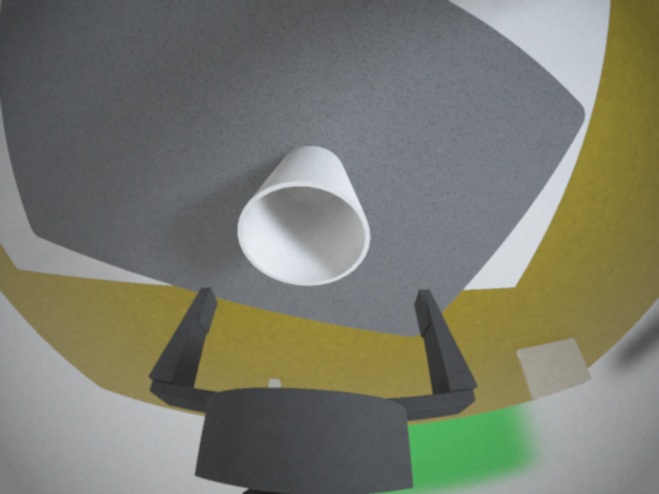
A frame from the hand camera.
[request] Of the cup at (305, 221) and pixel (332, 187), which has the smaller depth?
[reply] Going with pixel (332, 187).
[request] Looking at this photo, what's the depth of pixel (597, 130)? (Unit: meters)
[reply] The depth is 0.832 m.
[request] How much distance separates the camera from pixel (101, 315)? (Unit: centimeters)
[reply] Roughly 187.9 cm.
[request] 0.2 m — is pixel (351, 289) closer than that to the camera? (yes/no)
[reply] No.
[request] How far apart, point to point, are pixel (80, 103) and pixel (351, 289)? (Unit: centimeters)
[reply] approx 37.9 cm
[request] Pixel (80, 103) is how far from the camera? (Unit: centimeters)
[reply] Pixel (80, 103) sits about 17.9 cm away.
